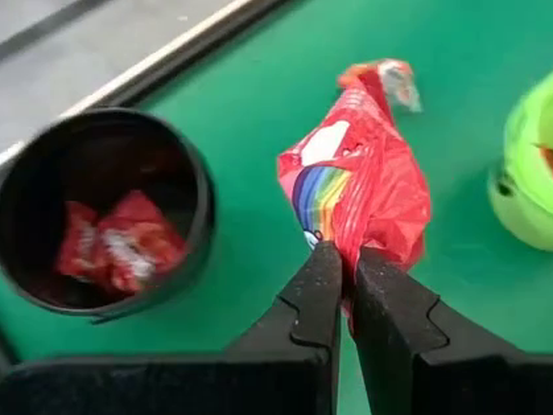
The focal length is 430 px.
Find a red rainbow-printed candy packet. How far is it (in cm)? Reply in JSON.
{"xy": [357, 177], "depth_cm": 12.1}
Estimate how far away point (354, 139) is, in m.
0.13
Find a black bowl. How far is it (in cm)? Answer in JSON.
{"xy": [99, 213], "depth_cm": 38.6}
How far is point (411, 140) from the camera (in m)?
0.44
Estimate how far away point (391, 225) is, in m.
0.12
